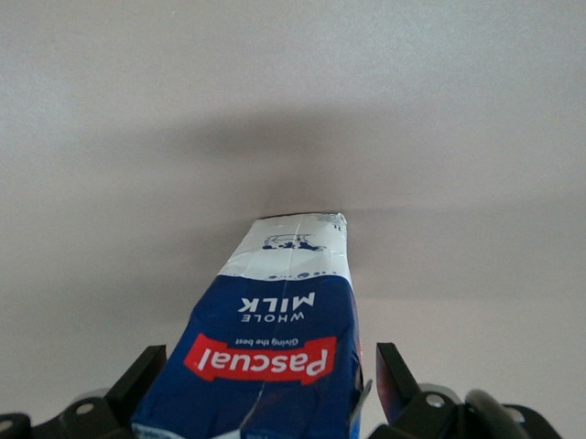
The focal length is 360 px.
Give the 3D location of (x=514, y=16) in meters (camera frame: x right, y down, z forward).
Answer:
(0.142, -0.132, 0.227)

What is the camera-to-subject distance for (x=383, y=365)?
0.442 ft

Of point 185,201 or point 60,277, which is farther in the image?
point 60,277

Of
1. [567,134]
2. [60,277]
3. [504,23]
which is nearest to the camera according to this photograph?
[504,23]

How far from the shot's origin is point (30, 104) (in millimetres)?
273

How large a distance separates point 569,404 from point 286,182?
1.103 ft

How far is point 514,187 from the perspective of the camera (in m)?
0.264

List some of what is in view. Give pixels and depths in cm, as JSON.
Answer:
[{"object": "milk", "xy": [275, 312], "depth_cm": 15.9}]

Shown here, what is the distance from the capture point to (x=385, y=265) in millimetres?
296

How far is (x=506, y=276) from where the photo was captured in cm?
29.0

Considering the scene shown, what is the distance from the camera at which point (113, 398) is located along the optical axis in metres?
0.113

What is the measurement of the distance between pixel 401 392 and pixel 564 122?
23.9cm

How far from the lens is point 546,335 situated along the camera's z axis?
1.003ft

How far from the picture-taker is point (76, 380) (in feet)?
1.212

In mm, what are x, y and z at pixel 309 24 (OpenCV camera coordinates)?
(10, -133, 238)

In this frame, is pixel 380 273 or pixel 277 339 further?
pixel 380 273

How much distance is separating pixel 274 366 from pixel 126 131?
22.7 centimetres

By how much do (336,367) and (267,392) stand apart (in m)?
0.026
